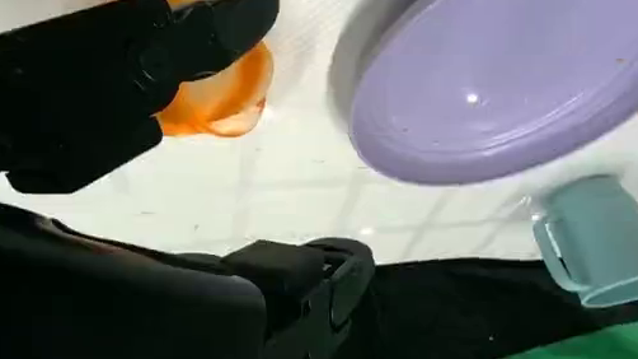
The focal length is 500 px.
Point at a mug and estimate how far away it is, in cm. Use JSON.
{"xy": [604, 255], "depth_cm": 39.6}
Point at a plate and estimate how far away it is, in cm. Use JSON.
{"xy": [545, 42], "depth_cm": 27.9}
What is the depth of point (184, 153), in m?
0.319
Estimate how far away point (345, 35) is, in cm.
25.3
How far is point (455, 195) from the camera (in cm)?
41.8
